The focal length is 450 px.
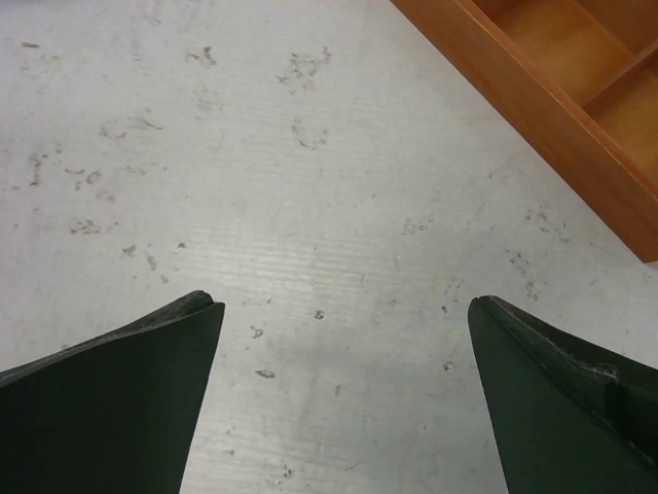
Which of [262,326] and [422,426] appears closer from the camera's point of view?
[422,426]

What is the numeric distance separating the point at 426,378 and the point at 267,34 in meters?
0.240

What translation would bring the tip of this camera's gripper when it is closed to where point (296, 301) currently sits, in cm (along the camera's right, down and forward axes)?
(-2.3, 1.3, 11.2)

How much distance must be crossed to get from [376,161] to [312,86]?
66 millimetres

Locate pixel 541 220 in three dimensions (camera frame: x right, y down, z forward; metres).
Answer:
(0.125, -0.015, 0.255)

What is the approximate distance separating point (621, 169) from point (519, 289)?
8.1 cm

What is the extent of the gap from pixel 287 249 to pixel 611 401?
21.3cm

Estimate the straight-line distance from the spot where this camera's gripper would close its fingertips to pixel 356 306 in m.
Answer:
0.109

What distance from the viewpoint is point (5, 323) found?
0.278 meters

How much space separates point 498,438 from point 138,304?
220 millimetres

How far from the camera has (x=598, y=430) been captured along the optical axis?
71mm

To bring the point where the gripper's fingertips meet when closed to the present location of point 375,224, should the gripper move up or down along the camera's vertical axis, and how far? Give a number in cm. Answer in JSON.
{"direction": "up", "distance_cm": 3.1}

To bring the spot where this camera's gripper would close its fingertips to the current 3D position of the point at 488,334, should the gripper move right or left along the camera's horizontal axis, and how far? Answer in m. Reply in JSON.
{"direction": "right", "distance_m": 0.043}

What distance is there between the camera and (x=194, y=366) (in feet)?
0.424

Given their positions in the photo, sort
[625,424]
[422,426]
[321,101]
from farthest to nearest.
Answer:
[321,101]
[422,426]
[625,424]

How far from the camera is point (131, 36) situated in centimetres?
30.9

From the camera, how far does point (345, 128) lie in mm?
279

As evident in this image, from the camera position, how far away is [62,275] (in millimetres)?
280

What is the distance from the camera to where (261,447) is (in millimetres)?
248

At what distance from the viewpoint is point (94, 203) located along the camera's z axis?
28.7 cm

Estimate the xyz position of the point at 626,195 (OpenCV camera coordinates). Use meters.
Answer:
(0.152, -0.027, 0.219)

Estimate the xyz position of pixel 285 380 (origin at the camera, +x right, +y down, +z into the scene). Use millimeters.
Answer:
(-24, 75, 253)

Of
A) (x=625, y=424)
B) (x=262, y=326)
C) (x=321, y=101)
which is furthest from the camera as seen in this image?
(x=321, y=101)

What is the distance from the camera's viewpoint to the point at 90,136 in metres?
0.297

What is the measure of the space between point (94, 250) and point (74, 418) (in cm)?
23.1
